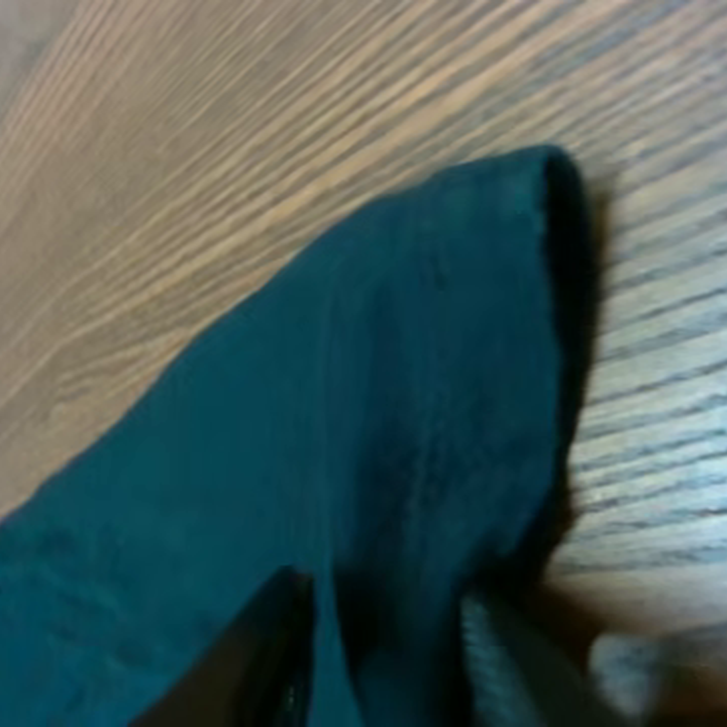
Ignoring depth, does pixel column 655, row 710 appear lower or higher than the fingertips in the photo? lower
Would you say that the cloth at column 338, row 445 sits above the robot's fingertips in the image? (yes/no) yes
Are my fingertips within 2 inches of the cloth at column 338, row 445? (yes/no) yes
